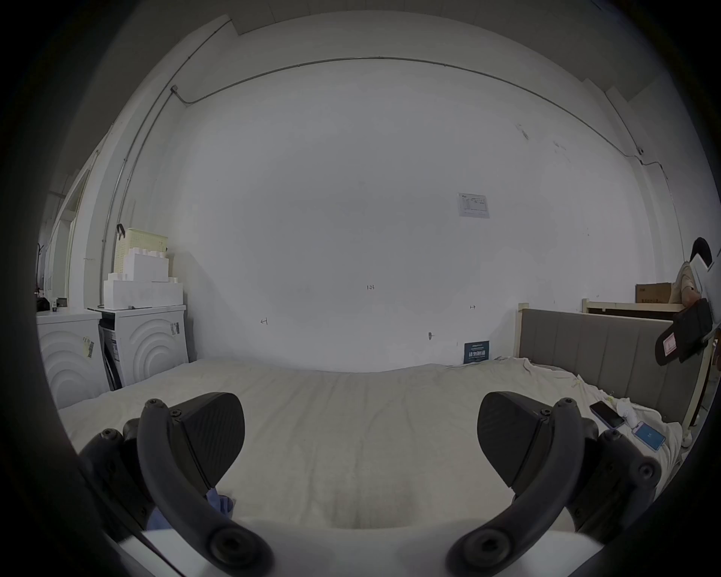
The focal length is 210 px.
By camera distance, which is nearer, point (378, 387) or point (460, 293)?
point (378, 387)

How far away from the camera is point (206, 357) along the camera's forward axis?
121.9 cm

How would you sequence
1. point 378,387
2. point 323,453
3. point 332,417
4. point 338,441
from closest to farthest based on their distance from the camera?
point 323,453 < point 338,441 < point 332,417 < point 378,387

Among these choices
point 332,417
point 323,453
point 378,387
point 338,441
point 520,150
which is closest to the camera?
point 323,453

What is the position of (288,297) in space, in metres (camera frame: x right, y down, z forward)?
(-0.429, 0.048, 1.206)

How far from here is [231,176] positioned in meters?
1.236

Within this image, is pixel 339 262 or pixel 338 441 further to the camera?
pixel 339 262

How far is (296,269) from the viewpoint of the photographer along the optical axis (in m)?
1.208

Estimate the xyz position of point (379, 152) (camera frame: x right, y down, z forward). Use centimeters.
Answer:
(11.7, -89.2, 120.2)

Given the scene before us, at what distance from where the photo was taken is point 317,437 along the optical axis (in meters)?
0.517

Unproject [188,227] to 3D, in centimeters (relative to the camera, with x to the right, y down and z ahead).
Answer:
(-133.2, -48.0, 124.8)

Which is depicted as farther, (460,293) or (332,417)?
(460,293)

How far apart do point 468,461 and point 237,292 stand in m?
1.420

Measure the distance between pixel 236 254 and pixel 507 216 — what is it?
1830 millimetres

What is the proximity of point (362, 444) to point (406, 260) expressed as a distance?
3.122ft

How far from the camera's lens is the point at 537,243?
1153mm

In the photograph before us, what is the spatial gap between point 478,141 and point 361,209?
107.7cm

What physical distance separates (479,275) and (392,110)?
133.0 cm

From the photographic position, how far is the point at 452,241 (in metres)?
1.182

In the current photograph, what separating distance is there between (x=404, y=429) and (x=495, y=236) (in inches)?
48.34

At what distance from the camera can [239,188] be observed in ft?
4.040

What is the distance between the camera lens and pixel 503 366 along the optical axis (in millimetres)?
944

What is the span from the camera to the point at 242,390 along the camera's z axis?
0.766 metres
